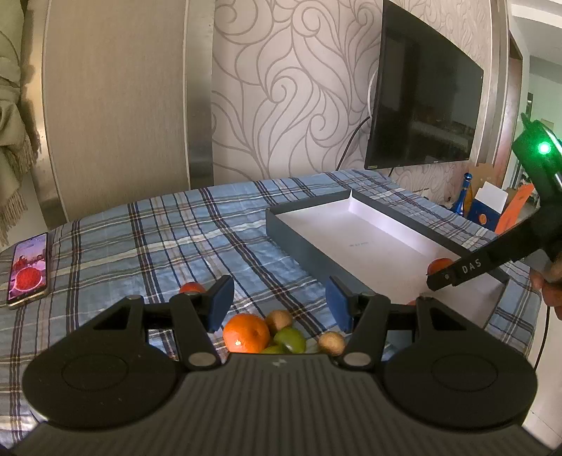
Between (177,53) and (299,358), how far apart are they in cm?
52.4

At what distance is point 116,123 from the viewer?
399 mm

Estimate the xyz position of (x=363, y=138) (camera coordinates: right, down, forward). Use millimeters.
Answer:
(269, -268, 793)

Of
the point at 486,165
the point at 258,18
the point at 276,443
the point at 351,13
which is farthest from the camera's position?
the point at 486,165

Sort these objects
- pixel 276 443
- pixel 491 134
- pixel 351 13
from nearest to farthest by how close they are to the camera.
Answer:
1. pixel 276 443
2. pixel 351 13
3. pixel 491 134

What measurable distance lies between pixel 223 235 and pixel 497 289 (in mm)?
388

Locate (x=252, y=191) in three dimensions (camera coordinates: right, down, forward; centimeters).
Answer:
(-5.1, -5.3, 47.6)

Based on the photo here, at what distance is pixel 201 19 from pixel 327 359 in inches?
21.39

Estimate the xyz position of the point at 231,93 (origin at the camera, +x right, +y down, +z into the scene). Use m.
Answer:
(-0.110, -0.285, 0.534)

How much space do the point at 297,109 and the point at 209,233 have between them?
43.1 centimetres

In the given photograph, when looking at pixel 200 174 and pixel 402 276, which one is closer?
pixel 402 276

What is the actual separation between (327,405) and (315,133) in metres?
0.718

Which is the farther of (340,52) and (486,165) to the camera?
(486,165)

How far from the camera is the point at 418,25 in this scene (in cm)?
57.6

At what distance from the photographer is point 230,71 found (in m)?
0.508

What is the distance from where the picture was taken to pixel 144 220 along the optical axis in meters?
0.369

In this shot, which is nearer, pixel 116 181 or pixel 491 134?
pixel 116 181

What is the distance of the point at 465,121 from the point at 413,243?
1085 mm

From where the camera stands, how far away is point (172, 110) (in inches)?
17.51

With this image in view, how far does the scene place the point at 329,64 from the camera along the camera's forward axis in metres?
0.616

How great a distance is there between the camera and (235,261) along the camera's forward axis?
1.046 ft

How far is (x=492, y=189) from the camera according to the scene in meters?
1.076

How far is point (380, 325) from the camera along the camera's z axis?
75mm
